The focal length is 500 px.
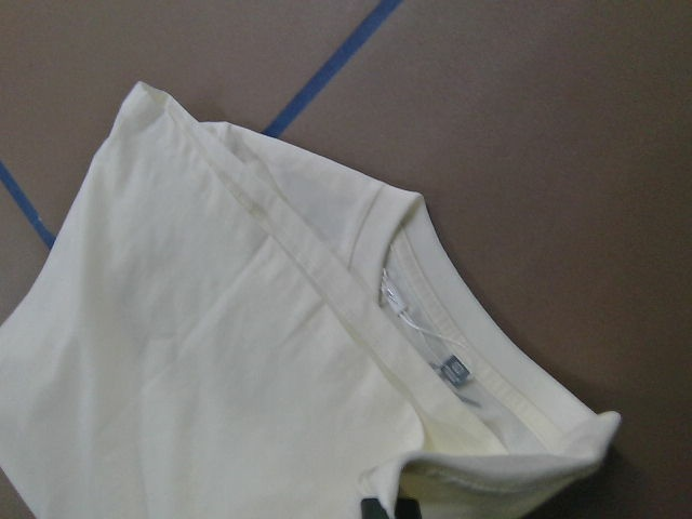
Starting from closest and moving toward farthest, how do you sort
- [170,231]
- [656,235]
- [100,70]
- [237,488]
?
[656,235] < [237,488] < [170,231] < [100,70]

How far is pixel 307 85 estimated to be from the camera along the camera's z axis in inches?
12.02

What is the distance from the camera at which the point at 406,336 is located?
0.919ft

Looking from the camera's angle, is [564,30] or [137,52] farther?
[137,52]

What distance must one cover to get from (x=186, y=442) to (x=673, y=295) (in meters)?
0.292

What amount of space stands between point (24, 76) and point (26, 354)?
21.2 cm

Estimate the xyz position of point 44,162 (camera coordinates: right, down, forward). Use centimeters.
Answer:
(-22.6, -7.1, 37.3)

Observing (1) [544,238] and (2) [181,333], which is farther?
(2) [181,333]

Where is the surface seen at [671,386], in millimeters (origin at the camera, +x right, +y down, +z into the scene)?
(157, 62, 241)

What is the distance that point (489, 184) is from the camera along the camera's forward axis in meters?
0.270

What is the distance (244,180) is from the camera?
12.41 inches

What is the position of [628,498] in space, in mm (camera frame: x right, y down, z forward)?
(139, 119, 246)

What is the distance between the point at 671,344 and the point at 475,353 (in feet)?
0.306

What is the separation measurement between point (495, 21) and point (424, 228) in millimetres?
119

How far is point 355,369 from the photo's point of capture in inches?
11.36

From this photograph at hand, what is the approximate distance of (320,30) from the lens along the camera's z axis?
304 millimetres

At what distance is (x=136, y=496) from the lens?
0.340 m

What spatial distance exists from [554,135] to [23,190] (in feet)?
1.229

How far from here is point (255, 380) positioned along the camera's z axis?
0.308 m

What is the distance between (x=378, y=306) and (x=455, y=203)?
7.2 cm

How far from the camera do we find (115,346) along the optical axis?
1.131ft

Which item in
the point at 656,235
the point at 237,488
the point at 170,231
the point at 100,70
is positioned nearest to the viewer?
the point at 656,235

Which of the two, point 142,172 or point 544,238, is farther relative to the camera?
point 142,172
